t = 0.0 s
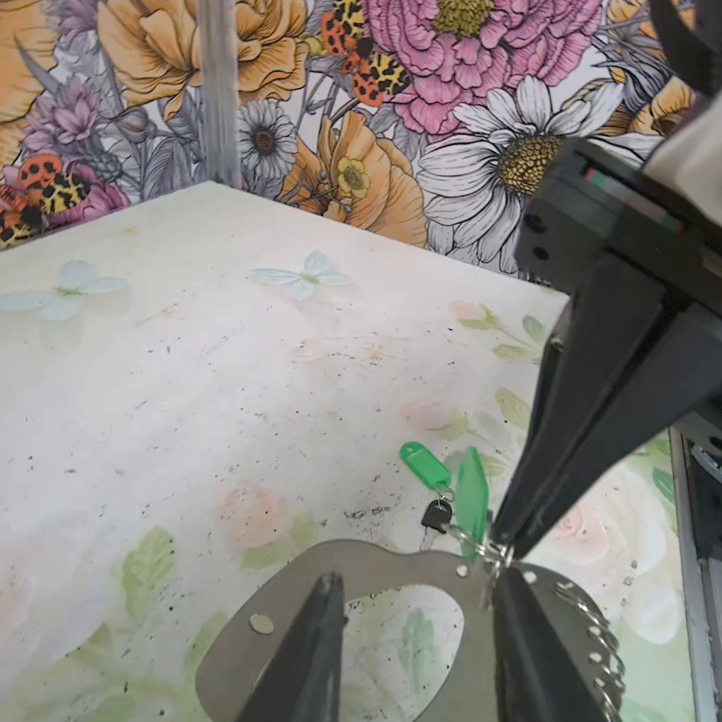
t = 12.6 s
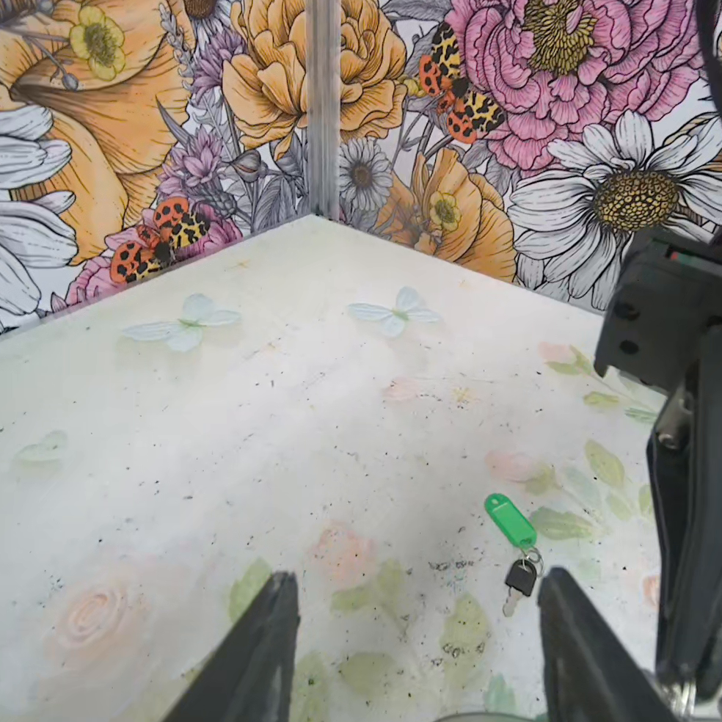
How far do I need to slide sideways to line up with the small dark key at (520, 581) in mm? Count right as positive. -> 67
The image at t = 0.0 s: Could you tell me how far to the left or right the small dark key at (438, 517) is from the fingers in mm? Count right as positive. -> 11
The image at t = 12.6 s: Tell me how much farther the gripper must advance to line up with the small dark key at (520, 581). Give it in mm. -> 165
